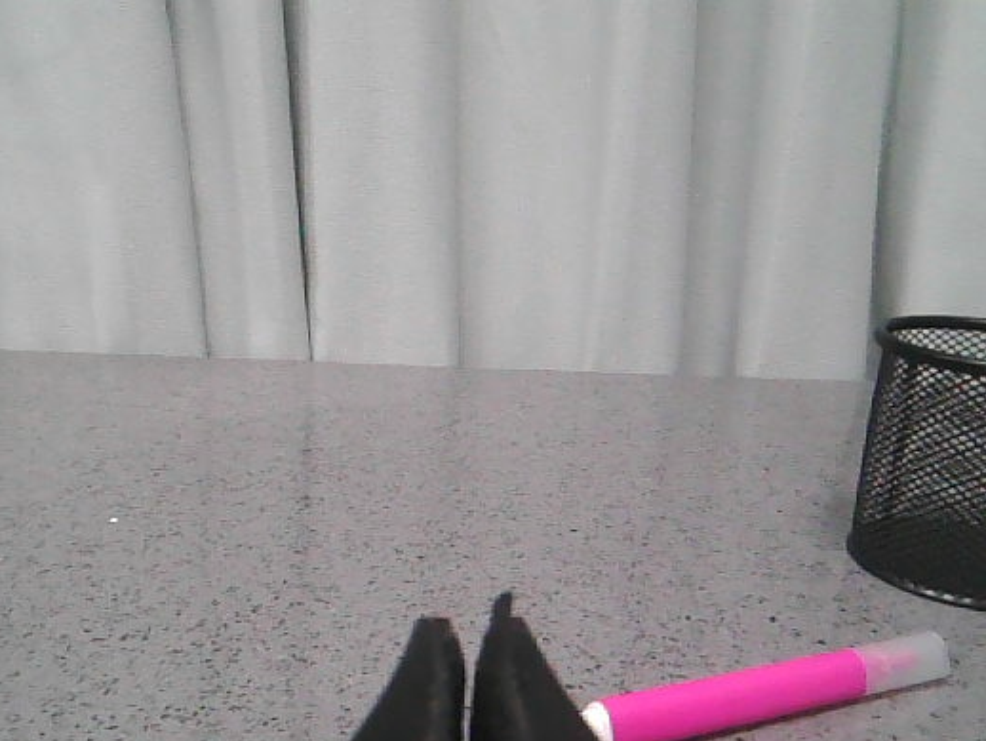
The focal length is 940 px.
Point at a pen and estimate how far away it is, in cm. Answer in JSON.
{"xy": [756, 694], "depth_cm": 28.3}
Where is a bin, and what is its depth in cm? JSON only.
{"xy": [969, 461], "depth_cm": 34.5}
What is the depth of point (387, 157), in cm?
59.9
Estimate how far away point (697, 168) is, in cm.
63.5
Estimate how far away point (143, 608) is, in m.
0.338
